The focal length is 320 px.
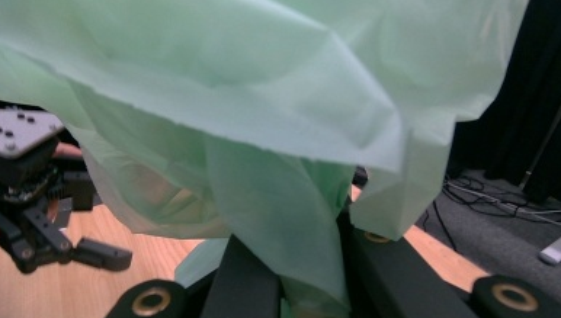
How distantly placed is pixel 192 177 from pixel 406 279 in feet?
0.165

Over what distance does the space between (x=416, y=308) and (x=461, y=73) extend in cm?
5.1

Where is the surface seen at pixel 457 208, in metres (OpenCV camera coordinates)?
(0.948, 0.266, 1.708)

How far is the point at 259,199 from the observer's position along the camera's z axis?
0.066m

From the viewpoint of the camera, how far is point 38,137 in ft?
0.757

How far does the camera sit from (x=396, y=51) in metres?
0.068

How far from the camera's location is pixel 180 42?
0.061 metres

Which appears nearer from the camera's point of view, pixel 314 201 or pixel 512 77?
pixel 314 201

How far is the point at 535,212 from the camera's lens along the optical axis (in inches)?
66.60

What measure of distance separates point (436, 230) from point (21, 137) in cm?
165.8

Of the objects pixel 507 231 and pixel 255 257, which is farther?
pixel 507 231

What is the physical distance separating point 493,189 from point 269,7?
87.76 inches

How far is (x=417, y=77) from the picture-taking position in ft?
0.228

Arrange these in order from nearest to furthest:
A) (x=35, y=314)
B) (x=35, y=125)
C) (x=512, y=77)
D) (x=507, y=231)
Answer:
1. (x=35, y=125)
2. (x=35, y=314)
3. (x=507, y=231)
4. (x=512, y=77)

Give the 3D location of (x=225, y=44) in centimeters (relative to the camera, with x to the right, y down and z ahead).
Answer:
(-1.0, -2.2, 6.1)

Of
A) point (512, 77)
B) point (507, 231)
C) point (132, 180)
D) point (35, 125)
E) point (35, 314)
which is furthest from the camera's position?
point (512, 77)

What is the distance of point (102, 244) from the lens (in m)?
0.241

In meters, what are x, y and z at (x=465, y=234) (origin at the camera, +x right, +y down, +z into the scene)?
(0.891, 0.364, 1.526)

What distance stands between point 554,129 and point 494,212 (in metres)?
0.536

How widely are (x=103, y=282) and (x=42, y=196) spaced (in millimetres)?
198

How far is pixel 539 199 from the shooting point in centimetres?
178.7

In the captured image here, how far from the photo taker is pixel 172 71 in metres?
0.062
